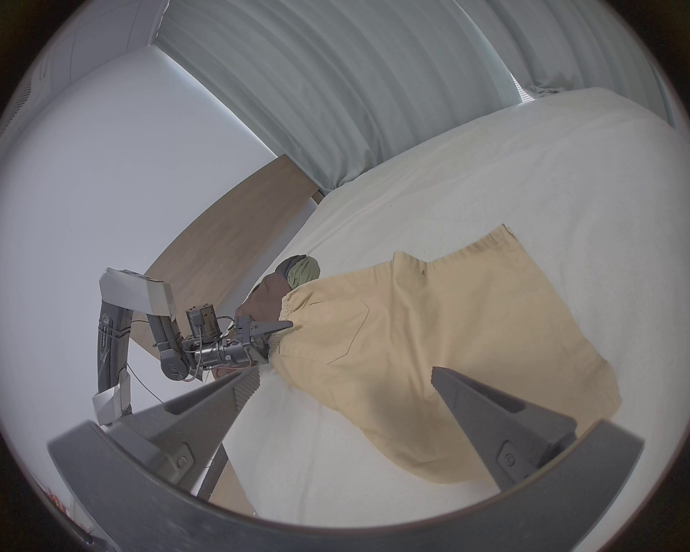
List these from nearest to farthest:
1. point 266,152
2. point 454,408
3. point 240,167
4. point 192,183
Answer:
1. point 454,408
2. point 192,183
3. point 240,167
4. point 266,152

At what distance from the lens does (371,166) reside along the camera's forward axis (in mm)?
1099

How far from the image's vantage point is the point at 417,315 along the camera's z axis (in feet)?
0.67

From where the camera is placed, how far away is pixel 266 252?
106.3cm

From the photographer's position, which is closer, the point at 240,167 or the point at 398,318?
the point at 398,318

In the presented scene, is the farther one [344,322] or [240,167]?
[240,167]

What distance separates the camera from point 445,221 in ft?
1.03

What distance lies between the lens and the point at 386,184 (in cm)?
67.4

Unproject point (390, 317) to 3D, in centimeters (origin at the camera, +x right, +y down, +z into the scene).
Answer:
(6.5, 5.6, 25.4)

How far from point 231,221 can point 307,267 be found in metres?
0.71

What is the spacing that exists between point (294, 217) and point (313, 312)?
3.362 ft

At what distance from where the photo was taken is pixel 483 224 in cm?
24.6

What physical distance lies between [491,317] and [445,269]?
93 millimetres

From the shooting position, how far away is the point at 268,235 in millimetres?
1061

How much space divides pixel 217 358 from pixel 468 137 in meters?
0.99

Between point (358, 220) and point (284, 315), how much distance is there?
0.39m

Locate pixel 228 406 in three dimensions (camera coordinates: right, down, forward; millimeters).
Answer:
(-49, 55, 61)

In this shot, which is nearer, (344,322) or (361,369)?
(361,369)

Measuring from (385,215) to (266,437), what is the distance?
0.57 meters

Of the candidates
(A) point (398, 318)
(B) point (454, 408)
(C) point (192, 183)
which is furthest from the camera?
(C) point (192, 183)

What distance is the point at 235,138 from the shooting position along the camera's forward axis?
3.384ft

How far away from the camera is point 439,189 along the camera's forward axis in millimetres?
398

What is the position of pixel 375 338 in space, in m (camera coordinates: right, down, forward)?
(0.045, 0.087, 0.254)
